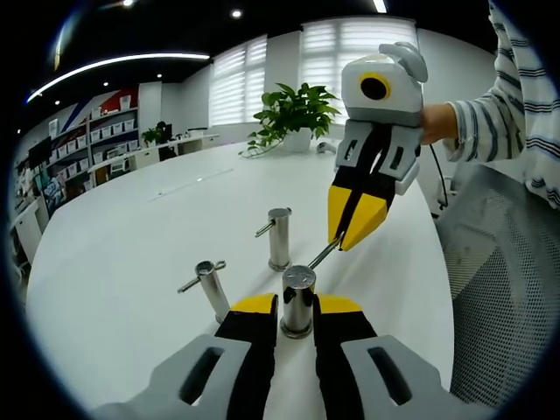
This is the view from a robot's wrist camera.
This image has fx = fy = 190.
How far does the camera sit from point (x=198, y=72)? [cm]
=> 322.7 cm.
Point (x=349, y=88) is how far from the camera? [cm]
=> 13.3 cm.
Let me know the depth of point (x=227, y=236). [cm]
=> 24.5 cm.
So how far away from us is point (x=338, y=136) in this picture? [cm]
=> 229.2 cm.
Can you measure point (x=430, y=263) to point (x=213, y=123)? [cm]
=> 439.0 cm.
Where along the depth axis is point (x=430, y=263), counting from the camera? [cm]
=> 19.5 cm.
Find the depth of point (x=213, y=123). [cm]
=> 351.9 cm.
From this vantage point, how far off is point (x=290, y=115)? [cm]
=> 75.3 cm.
